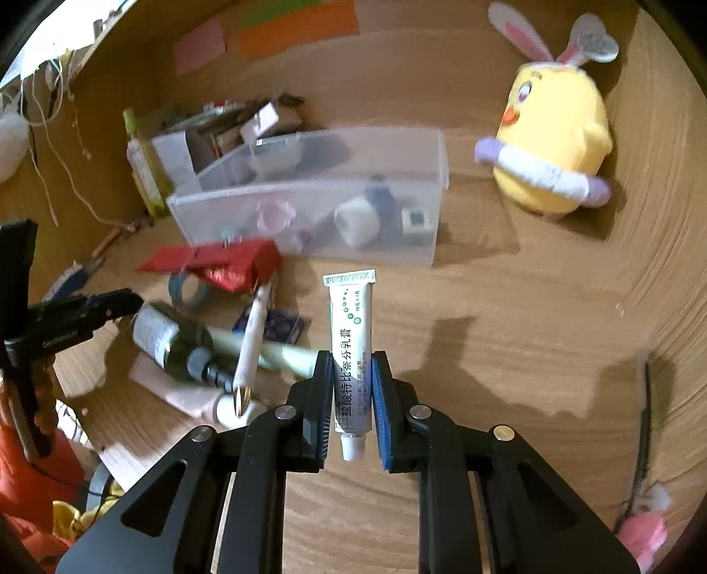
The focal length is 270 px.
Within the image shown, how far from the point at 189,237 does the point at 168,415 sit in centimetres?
18.6

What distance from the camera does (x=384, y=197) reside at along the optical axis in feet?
0.56

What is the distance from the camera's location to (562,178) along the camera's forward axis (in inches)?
6.28

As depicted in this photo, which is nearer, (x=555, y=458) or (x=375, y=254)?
(x=555, y=458)

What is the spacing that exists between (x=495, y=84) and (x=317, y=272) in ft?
1.12

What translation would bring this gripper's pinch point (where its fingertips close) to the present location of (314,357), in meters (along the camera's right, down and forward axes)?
(-0.021, 0.000, 0.023)

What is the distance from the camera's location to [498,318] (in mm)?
166

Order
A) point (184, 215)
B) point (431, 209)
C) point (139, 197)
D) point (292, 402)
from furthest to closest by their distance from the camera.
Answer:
point (139, 197) → point (184, 215) → point (431, 209) → point (292, 402)

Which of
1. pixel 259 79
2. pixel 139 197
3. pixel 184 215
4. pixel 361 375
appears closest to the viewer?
pixel 361 375

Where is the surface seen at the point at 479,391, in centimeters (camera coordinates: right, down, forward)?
(7.4, 5.6, 13.5)

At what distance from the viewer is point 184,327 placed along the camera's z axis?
14.3 cm

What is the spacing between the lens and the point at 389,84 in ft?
0.98

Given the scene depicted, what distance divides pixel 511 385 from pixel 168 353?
0.20 metres

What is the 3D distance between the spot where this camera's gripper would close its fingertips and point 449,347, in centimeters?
6.8

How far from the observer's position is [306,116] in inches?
14.63

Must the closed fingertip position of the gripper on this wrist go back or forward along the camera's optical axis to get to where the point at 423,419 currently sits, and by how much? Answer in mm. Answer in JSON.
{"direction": "back", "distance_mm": 56}

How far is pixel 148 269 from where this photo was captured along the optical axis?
0.19 metres

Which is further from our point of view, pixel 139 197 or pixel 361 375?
pixel 139 197

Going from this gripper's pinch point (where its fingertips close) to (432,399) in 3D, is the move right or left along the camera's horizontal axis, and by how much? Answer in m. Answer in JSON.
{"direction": "right", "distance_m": 0.045}

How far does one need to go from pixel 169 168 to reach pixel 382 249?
0.39 meters

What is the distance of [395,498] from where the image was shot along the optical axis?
0.10 meters

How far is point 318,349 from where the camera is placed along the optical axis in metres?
0.17

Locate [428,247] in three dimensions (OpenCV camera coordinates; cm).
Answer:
(5.9, -3.4, 19.4)

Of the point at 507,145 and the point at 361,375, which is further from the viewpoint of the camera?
the point at 507,145

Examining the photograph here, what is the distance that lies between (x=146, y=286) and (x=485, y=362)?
0.34 metres

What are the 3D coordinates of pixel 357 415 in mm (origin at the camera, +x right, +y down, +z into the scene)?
(3, 52, 108)

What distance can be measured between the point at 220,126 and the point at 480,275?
40.0cm
